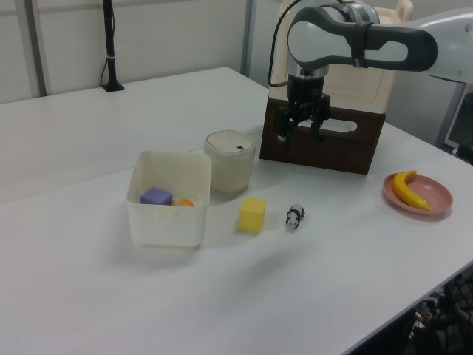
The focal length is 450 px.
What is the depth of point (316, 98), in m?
0.93
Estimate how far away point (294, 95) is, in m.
0.93
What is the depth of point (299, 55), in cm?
75.6
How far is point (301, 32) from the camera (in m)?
0.73
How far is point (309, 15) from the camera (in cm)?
72.9
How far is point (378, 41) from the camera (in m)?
0.66
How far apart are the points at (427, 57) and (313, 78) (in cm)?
31.5
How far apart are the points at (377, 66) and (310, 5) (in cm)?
21.4
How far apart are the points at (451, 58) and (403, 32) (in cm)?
7.6
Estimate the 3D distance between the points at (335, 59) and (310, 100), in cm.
20.2
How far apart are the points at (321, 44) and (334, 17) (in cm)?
5.0
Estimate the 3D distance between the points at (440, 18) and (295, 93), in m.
0.34
